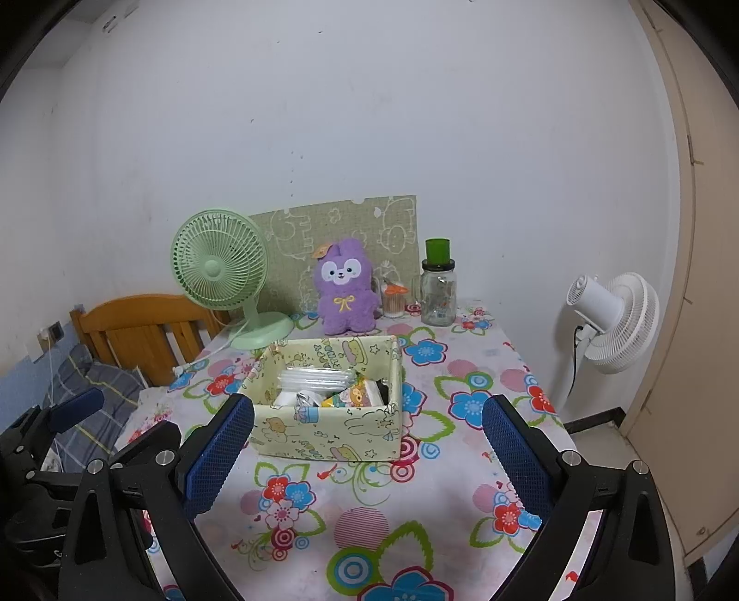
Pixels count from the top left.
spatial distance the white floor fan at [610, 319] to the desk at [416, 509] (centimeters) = 65
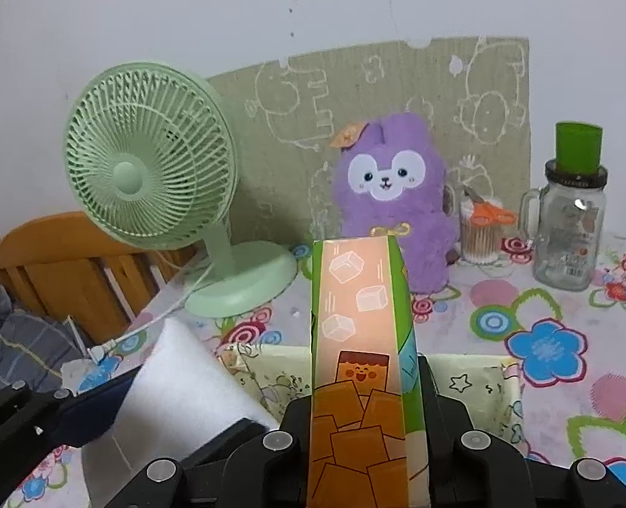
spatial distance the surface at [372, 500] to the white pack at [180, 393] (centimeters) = 8
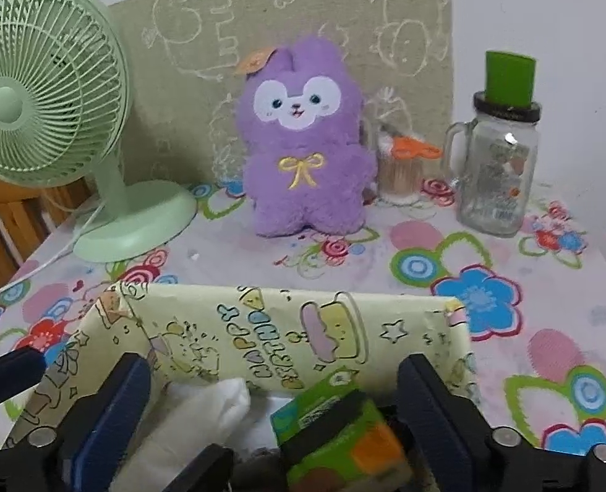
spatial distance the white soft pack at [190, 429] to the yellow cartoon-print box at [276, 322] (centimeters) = 7
